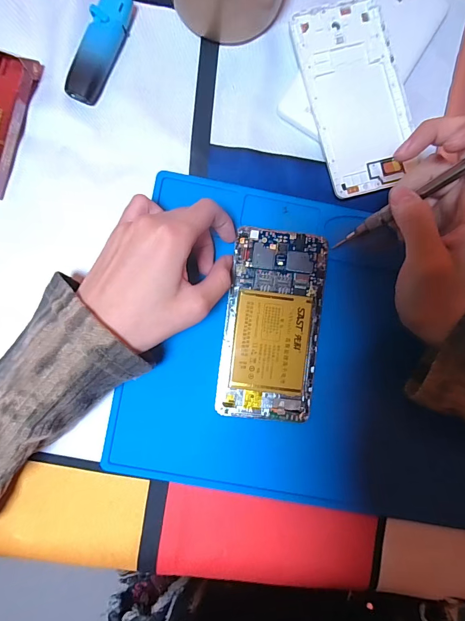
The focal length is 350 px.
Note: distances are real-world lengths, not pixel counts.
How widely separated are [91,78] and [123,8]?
0.06 meters

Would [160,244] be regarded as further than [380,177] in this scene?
No

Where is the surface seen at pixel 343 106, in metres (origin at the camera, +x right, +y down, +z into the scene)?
(0.084, -0.154, 0.271)

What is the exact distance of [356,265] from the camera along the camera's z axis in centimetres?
26.7

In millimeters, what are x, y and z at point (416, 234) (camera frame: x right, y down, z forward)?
(103, -42, 195)

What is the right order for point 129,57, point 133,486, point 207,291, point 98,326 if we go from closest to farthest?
point 98,326, point 207,291, point 133,486, point 129,57

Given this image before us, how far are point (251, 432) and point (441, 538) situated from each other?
0.18 m

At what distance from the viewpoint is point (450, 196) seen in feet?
0.69

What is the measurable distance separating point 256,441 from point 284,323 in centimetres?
9.2

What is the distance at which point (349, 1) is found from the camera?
274mm

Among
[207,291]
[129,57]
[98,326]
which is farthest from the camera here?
[129,57]

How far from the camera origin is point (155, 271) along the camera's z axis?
20.5 centimetres

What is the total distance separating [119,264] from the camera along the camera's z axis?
20.9cm

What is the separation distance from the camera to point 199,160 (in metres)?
0.28

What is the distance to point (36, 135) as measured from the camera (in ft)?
0.91

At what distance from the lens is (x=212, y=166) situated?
27.7cm

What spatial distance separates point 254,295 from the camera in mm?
259

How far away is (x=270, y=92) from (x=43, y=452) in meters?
0.32

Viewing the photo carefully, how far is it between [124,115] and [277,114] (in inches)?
4.64

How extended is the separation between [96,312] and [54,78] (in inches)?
7.80

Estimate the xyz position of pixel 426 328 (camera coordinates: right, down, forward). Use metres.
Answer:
(0.130, 0.012, 0.229)

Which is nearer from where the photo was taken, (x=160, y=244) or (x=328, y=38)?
(x=160, y=244)

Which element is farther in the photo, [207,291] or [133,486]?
[133,486]
